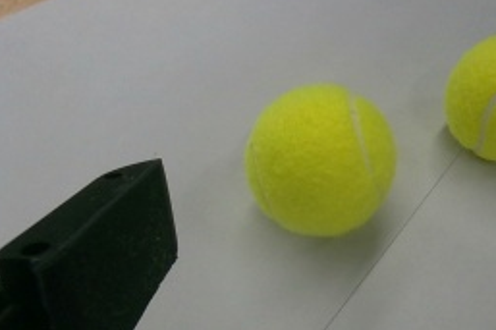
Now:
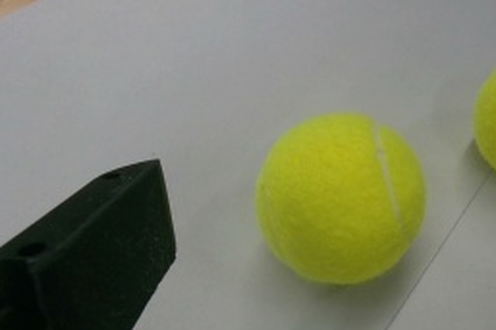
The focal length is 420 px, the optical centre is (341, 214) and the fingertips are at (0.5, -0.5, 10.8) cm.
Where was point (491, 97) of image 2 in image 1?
[457, 79]
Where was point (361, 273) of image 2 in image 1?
[337, 219]
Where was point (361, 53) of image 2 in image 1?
[345, 47]
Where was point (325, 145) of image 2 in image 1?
[305, 105]
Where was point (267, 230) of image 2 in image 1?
[254, 184]
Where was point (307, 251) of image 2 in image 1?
[289, 197]
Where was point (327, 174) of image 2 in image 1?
[306, 129]
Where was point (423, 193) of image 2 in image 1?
[392, 154]
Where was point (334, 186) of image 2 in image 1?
[312, 138]
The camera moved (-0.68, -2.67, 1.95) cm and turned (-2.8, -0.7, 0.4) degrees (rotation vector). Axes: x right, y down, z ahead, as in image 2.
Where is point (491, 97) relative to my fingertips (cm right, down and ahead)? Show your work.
Match in image 1: (457, 79)
Lens distortion: small
Corrected for the turn = (457, 79) rotated by (2.8, 0.7, -0.4) degrees = (464, 55)
Disparity in y = 55 - 97 = -42 px
Pixels from centre = 55 - 214 = -159 px
Depth = (focal length * move down - pixels from centre * move ahead) / disparity = (420 * (-2.67) - (-159) * 1.95) / (-42) = (-1121.4 - (-310.05)) / (-42) = -811.35 / (-42) = 19.3 cm
Right of the camera = (x - centre x) * depth / focal length = (491 - 341) * 19.3 / 420 = 6.9 cm
Down from the camera = (y - centre y) * depth / focal length = (97 - 214) * 19.3 / 420 = -5.4 cm
From the fingertips = (right, down, depth) - fingertips = (6.9, -5.4, 19.3) - (0.5, -0.5, 10.8) = (6.4, -4.9, 8.5) cm
If I closed now, would that point be between the fingertips? no
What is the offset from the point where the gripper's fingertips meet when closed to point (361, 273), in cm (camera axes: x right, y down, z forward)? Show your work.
Match in image 1: (337, 219)
Lens distortion: small
Corrected for the turn = (337, 219) rotated by (2.8, 0.7, -0.4) degrees = (342, 198)
Disparity in y = 198 - 273 = -75 px
Pixels from centre = 198 - 214 = -16 px
Depth = (focal length * move down - pixels from centre * move ahead) / disparity = (420 * (-2.67) - (-16) * 1.95) / (-75) = (-1121.4 - (-31.2)) / (-75) = -1090.2 / (-75) = 14.5 cm
Right of the camera = (x - centre x) * depth / focal length = (361 - 341) * 14.5 / 420 = 0.7 cm
Down from the camera = (y - centre y) * depth / focal length = (273 - 214) * 14.5 / 420 = 2.0 cm
From the fingertips = (right, down, depth) - fingertips = (0.7, 2.0, 14.5) - (0.5, -0.5, 10.8) = (0.2, 2.5, 3.7) cm
If I closed now, would that point be between the fingertips? no
